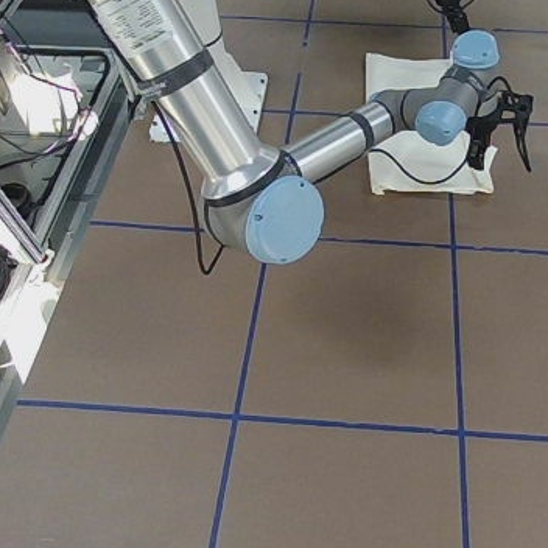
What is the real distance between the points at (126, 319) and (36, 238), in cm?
123.8
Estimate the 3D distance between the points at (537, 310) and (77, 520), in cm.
90.2
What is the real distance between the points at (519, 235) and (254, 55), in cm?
89.7
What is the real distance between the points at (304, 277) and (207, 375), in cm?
27.5
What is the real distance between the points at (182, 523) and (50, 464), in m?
0.26
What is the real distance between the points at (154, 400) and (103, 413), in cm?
9.0
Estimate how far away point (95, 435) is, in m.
1.00
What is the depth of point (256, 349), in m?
1.10
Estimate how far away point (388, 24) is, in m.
1.70
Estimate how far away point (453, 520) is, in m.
0.92
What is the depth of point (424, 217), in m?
1.28
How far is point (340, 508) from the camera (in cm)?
93.4
